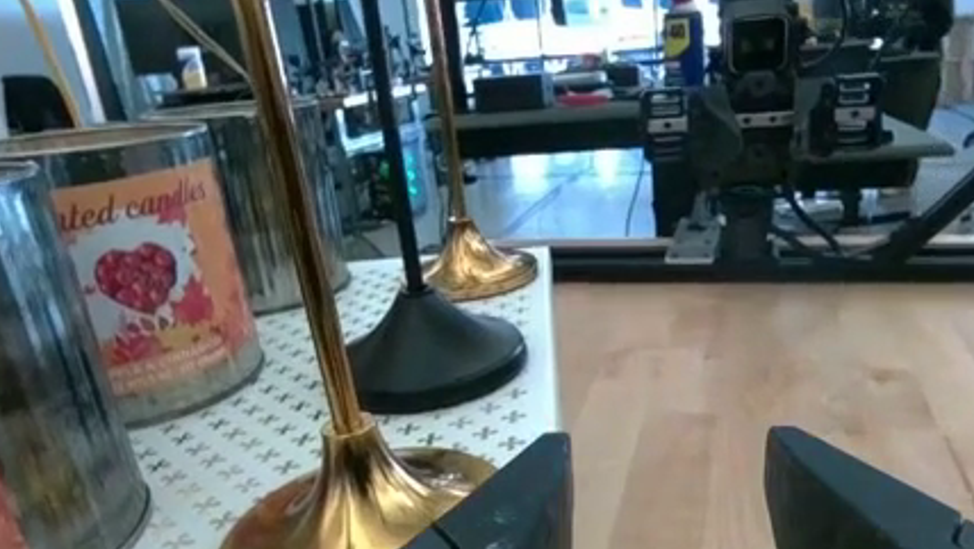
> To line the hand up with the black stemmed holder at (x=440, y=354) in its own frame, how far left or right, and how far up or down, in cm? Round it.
To line the gripper up with the black stemmed holder at (x=440, y=354) in its own frame, it should move 6 centimeters left and 4 centimeters down.
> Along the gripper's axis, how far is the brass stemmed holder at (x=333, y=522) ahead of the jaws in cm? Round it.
Looking down the gripper's axis, the fingertips are behind the brass stemmed holder at (x=333, y=522) by 3 centimeters.
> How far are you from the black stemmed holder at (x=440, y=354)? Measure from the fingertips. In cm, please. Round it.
From the fingertips, the distance to the black stemmed holder at (x=440, y=354) comes to 15 centimeters.
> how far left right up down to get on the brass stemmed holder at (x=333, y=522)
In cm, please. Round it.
The in-plane displacement between the gripper axis and the brass stemmed holder at (x=333, y=522) amounts to 6 centimeters left and 3 centimeters down.
